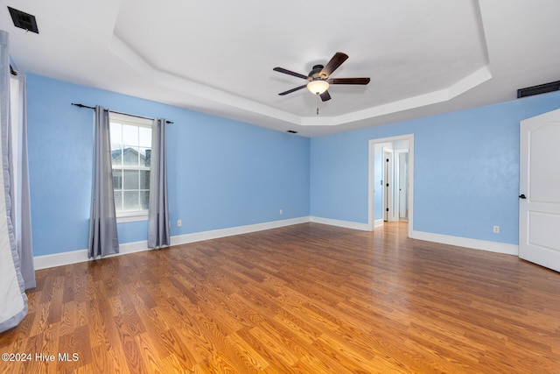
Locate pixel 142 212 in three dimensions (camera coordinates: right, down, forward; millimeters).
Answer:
(-2379, 438, 3844)

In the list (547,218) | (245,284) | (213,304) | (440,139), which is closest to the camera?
(213,304)

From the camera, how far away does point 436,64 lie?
2941mm

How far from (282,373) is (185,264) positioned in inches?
89.4

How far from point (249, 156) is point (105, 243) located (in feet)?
10.4

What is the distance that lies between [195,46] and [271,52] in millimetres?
897

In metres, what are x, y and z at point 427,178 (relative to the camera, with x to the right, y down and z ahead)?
(3.09, -0.18, 4.66)

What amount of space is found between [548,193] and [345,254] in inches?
116

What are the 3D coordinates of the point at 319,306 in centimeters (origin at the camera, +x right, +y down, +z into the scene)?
(38, 115, 213)

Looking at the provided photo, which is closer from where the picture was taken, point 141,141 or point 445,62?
point 445,62

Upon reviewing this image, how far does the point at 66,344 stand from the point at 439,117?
241 inches

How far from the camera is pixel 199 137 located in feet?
14.7

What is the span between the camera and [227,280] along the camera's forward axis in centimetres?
270

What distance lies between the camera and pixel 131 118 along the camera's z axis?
12.1 ft

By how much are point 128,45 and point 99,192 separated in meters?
2.05

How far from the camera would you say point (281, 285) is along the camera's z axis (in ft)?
8.51

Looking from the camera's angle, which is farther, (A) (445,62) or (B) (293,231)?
(B) (293,231)

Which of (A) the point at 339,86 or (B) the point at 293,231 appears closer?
(A) the point at 339,86

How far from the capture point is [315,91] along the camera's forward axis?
2.82 metres

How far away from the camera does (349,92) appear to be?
3854mm

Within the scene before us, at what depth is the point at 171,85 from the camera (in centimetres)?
335

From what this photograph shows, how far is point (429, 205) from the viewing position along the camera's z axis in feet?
15.2

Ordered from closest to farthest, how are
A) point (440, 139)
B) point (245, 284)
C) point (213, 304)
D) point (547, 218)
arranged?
point (213, 304), point (245, 284), point (547, 218), point (440, 139)
